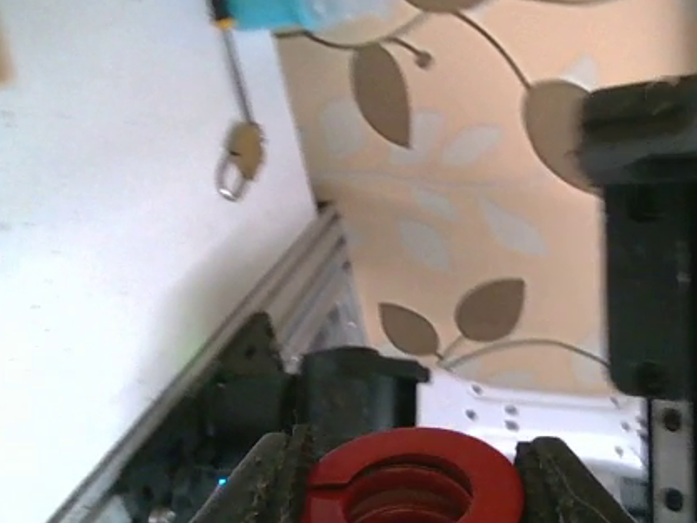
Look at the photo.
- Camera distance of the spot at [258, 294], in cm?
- Roughly 55.5 centimeters
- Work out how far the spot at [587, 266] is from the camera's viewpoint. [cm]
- Roughly 68.7 centimeters
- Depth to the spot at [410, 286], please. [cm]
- Roughly 77.6 centimeters
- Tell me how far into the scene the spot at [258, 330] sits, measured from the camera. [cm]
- Roughly 53.1 centimeters
